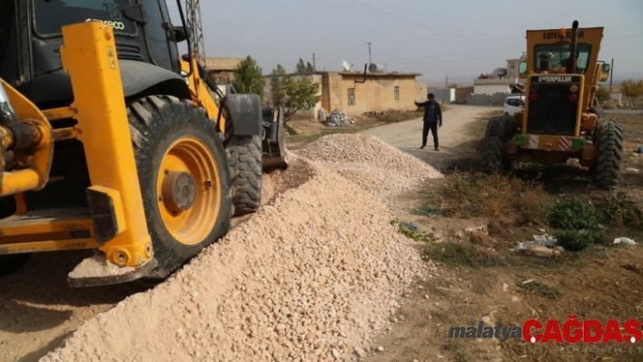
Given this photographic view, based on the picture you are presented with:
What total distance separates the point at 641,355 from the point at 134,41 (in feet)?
14.1

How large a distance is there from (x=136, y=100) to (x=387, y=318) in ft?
7.85

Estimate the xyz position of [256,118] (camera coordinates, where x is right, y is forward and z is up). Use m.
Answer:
(-0.65, 4.93, 0.63)

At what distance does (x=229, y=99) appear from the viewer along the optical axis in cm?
486

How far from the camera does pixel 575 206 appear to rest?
259 inches

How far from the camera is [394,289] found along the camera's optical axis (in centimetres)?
414

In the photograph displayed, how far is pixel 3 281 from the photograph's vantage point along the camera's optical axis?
12.8 ft

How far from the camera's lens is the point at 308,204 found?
516 centimetres

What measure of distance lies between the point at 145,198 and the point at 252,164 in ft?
6.31

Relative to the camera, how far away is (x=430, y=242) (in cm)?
542

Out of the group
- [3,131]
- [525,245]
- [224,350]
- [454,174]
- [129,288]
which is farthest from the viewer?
[454,174]

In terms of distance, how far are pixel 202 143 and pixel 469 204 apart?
4286 millimetres

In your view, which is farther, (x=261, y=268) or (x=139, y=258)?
(x=261, y=268)

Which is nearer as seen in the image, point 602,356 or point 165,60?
point 602,356

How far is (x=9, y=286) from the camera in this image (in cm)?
386

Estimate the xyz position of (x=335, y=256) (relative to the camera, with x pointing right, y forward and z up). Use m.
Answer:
(0.13, 4.37, -0.67)

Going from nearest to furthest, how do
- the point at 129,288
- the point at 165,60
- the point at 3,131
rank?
the point at 3,131, the point at 129,288, the point at 165,60

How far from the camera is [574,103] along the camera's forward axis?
326 inches

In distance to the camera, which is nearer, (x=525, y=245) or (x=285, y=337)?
(x=285, y=337)

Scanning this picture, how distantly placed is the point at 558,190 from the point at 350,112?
21.4 m

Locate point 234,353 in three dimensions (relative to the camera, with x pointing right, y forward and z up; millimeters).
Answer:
(-538, 3031, -1070)

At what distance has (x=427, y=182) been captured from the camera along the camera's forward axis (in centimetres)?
856

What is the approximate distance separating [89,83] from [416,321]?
273 cm
